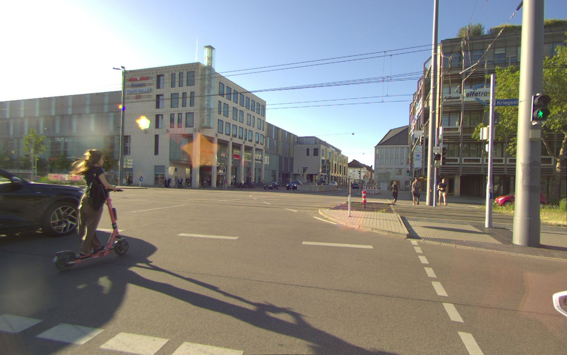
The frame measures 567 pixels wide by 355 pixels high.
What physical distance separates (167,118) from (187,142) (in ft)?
17.7

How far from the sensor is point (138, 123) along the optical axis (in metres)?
54.6

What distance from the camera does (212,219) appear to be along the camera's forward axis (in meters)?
8.85

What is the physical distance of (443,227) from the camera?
8.10 metres

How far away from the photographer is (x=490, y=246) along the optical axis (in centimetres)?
619

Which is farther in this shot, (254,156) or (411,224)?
(254,156)

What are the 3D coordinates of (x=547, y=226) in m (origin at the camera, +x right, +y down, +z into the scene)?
(7.98, 1.37, 8.85)

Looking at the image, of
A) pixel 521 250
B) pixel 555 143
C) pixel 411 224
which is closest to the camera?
pixel 521 250

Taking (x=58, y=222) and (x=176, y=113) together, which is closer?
(x=58, y=222)

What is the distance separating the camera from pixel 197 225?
25.3ft

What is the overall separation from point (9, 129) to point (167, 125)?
4439cm

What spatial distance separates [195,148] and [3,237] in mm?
46828

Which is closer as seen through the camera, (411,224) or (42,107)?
(411,224)

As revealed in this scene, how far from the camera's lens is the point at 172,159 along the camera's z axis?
53.8 m

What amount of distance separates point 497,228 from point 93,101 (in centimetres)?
6917

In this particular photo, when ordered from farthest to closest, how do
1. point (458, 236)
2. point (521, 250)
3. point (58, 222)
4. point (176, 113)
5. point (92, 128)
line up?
1. point (92, 128)
2. point (176, 113)
3. point (458, 236)
4. point (521, 250)
5. point (58, 222)

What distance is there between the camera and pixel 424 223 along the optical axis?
883 cm

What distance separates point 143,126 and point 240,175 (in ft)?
70.5

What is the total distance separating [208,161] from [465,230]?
5645 centimetres

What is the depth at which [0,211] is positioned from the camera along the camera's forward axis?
18.3 feet

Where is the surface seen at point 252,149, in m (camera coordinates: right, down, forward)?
(-7.94, -6.86, 69.82)

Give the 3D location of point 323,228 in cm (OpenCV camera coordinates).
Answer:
(100, 124, 771)

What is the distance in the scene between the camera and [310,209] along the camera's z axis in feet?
37.6
